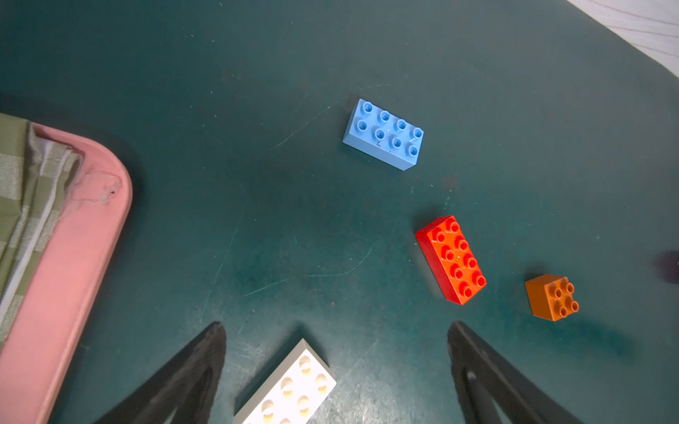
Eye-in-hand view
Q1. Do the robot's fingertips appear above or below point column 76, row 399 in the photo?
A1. above

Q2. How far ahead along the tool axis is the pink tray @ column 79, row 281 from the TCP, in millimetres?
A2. 45

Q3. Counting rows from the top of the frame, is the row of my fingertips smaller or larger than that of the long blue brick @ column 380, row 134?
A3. larger

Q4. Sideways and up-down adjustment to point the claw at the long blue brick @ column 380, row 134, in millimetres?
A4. right 36, then up 49

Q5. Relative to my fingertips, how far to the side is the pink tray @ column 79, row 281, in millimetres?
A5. left 153

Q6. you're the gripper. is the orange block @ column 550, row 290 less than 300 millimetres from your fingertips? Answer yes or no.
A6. yes

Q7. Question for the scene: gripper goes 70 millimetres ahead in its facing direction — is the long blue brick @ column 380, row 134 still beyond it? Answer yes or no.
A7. yes

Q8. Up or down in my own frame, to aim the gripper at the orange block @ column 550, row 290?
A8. down

